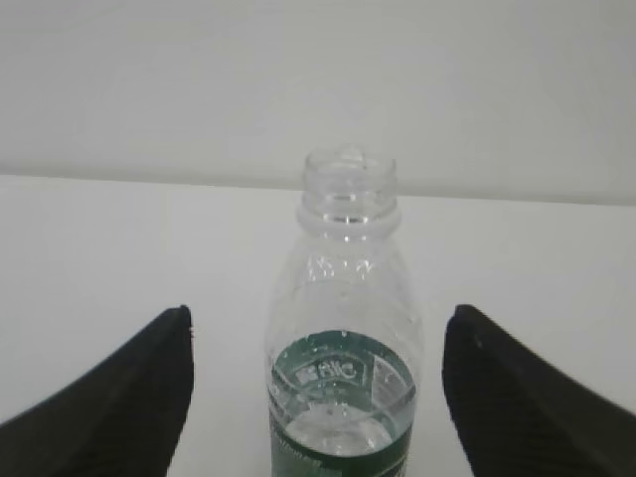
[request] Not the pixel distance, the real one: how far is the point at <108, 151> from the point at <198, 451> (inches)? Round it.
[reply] ~14 inches
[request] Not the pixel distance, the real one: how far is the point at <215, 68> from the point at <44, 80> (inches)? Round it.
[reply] ~7 inches
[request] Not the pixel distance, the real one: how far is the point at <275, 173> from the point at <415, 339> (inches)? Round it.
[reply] ~10 inches
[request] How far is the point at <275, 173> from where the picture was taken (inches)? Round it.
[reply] ~20 inches
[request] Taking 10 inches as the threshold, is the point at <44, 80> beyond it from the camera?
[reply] yes
